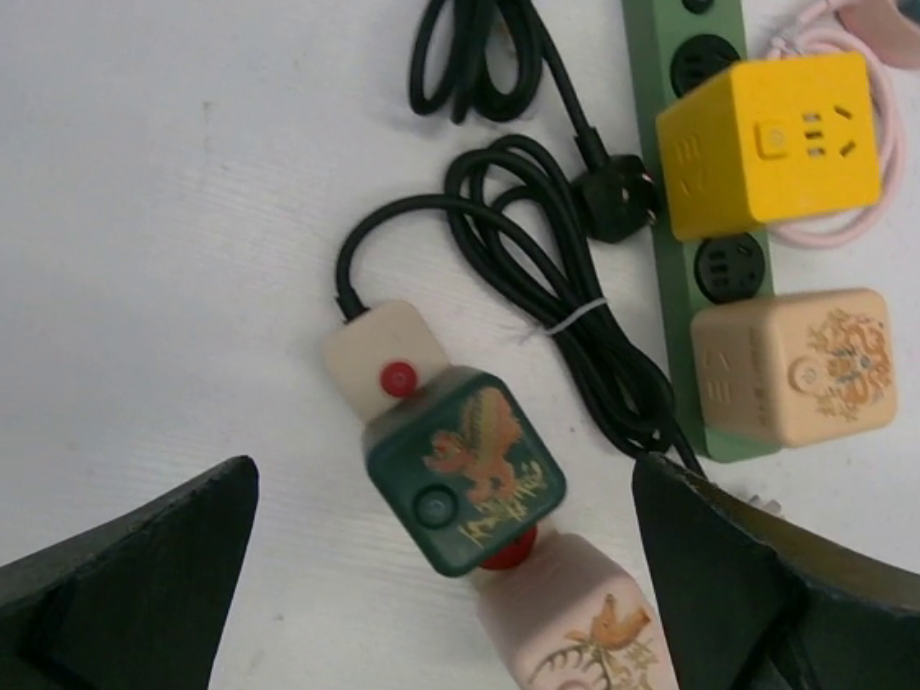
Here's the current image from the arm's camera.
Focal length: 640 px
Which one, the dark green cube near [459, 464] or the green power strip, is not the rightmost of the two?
The dark green cube.
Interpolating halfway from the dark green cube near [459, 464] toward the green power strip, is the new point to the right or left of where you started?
Right.
